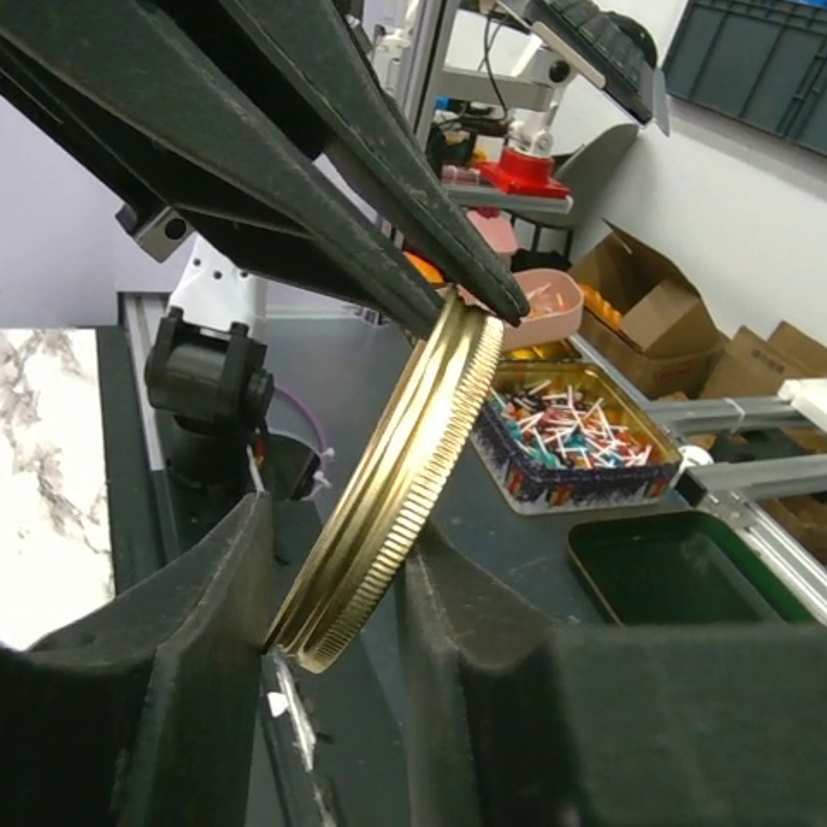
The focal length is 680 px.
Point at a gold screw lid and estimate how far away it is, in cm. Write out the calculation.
Pixel: (429, 414)
Endpoints: (302, 664), (483, 312)
Span in the image = sqrt((483 - 302)^2 + (664 - 312)^2) = 396 px
Physical span: about 7.0 cm
Distance = focal length * physical span / span in the image = 680 * 7.0 / 396 = 12.0 cm
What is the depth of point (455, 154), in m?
1.34
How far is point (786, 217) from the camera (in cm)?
218.6
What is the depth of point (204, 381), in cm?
47.0
